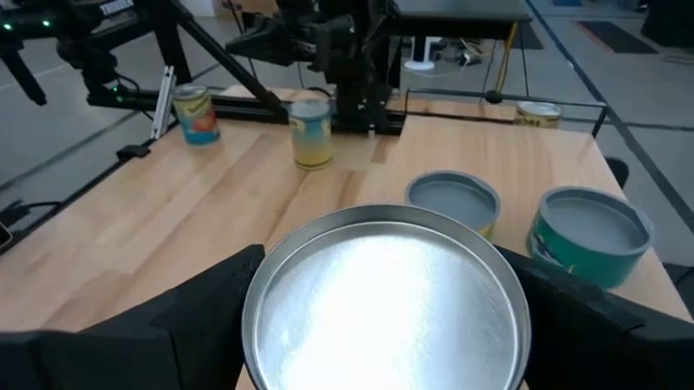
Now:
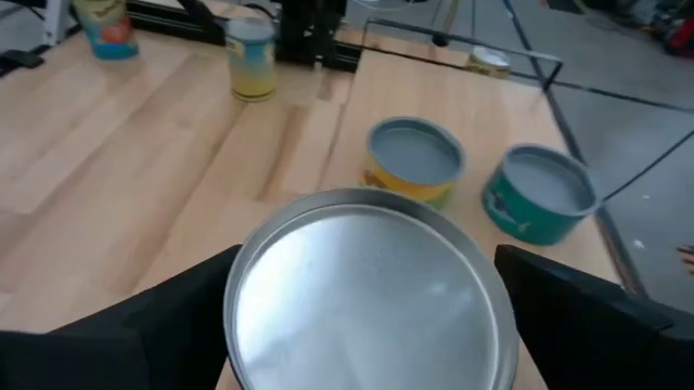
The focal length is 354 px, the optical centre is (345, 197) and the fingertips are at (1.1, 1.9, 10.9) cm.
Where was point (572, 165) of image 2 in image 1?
[619, 204]
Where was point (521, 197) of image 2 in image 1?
[562, 239]
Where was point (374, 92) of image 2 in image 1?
[416, 152]
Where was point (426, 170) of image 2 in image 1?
[462, 216]
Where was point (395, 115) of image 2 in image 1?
[436, 171]
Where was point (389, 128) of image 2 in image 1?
[427, 182]
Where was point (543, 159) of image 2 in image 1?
[589, 201]
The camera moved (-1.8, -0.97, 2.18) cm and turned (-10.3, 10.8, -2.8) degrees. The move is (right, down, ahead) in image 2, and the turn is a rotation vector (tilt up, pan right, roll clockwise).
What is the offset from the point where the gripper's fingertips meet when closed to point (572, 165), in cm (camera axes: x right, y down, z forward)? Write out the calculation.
In image 1: (619, 204)
Lens distortion: small
Without the rotation = (619, 204) rotated by (10.3, -10.8, 2.8) degrees = (528, 153)
Parallax in x = 528 - 572 = -44 px
Pixels from centre = 528 - 345 = 183 px
Depth = (focal length × move right - pixels from centre × move ahead) / parallax = (354 × (-1.8) - 183 × 2.18) / (-44) = (-637.2 - 398.94) / (-44) = -1036.14 / (-44) = 23.5 cm
Right of the camera ≈ 15.2 cm
Down from the camera ≈ -2.2 cm
From the fingertips = (right, down, depth) - fingertips = (15.2, -2.2, 23.5) - (1.1, 1.9, 10.9) = (14.1, -4.1, 12.6) cm
Between the fingers? no
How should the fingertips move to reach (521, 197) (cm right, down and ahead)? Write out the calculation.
In image 1: (562, 239)
Lens distortion: small
Without the rotation = (562, 239) rotated by (10.3, -10.8, 2.8) degrees = (477, 182)
Parallax in x = 477 - 521 = -44 px
Pixels from centre = 477 - 345 = 132 px
Depth = (focal length × move right - pixels from centre × move ahead) / parallax = (354 × (-1.8) - 132 × 2.18) / (-44) = (-637.2 - 287.76) / (-44) = -924.96 / (-44) = 21.0 cm
Right of the camera = (x - centre x) × depth / focal length = (521 - 345) × 21.0 / 354 = 10.4 cm
Down from the camera = (y - centre y) × depth / focal length = (197 - 197) × 21.0 / 354 = 0.0 cm
From the fingertips = (right, down, depth) - fingertips = (10.4, 0.0, 21.0) - (1.1, 1.9, 10.9) = (9.3, -1.9, 10.1) cm
Between the fingers? no
